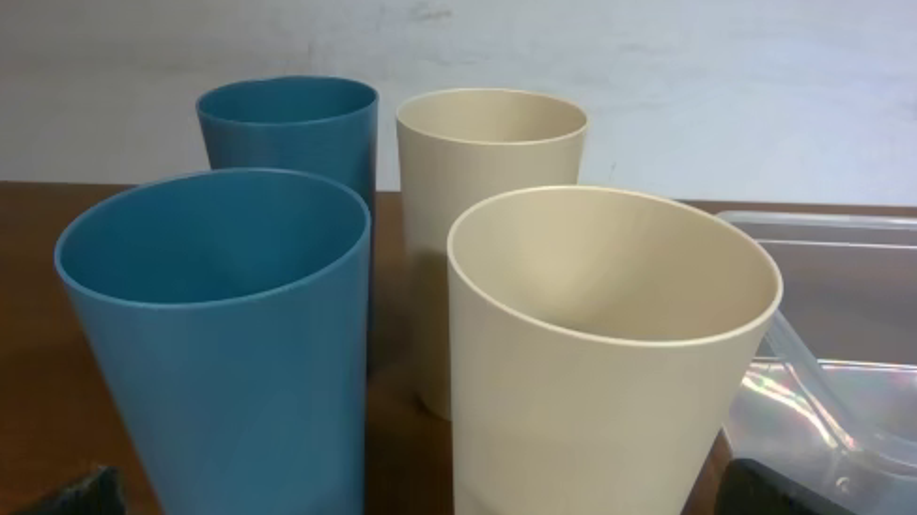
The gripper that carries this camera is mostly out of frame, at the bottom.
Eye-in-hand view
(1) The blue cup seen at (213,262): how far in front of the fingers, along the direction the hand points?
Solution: 13.8 centimeters.
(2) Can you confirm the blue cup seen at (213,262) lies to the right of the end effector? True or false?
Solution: False.
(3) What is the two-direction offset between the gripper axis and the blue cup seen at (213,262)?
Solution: Left: 8.1 centimeters and down: 2.3 centimeters.
